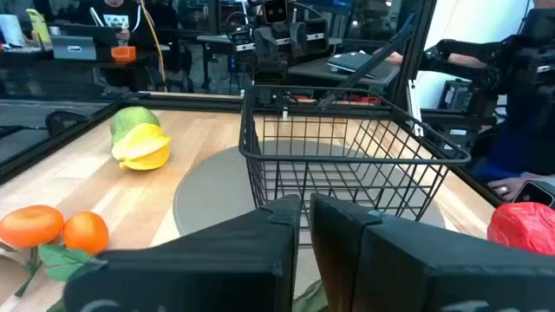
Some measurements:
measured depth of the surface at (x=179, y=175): 44.9 centimeters
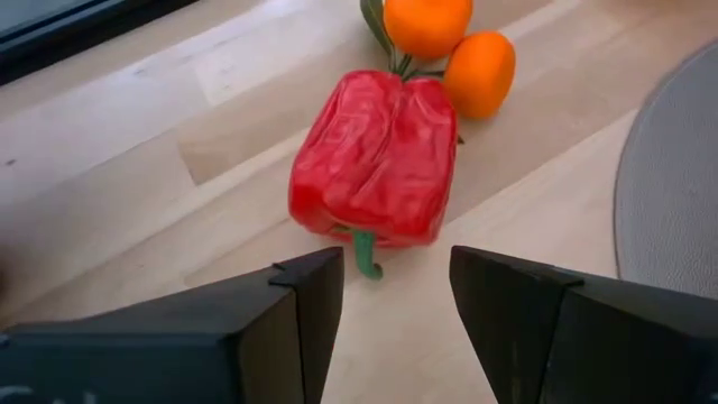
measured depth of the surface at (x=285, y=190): 20.6 centimeters
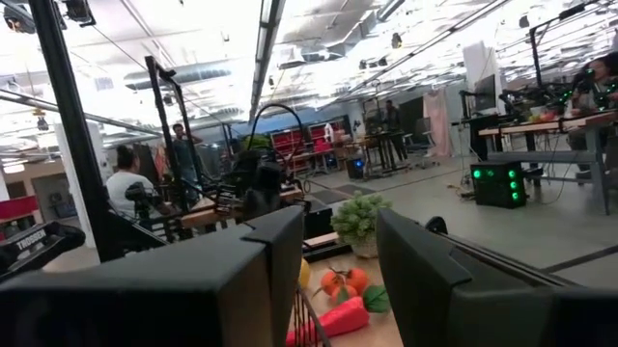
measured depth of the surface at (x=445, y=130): 555.3 centimeters
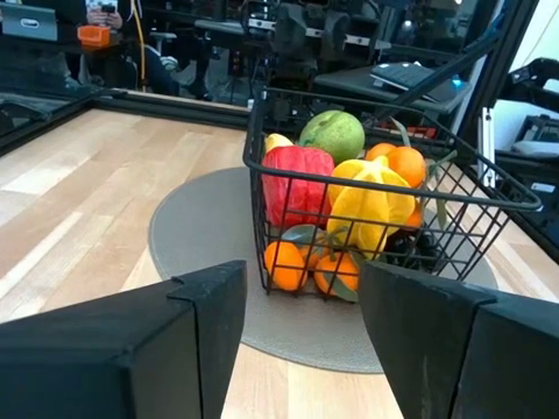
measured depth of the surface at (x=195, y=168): 55.4 centimeters
